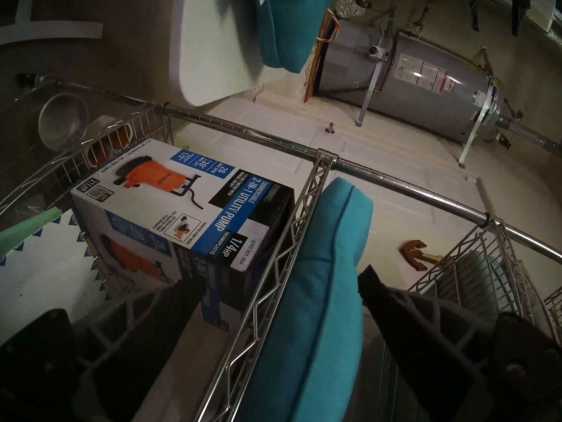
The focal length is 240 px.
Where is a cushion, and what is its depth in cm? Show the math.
Location: (322, 304)
Endpoints: (273, 322), (360, 356)
Apparent size = √((360 - 273)² + (356 - 322)²) = 93 px
Physical size ≈ 8.7 cm
Depth = focal length · physical size / apparent size = 240 · 8.7 / 93 = 22.5 cm
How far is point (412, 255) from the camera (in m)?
0.98
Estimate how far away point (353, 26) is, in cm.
153.7
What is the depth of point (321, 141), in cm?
160.9
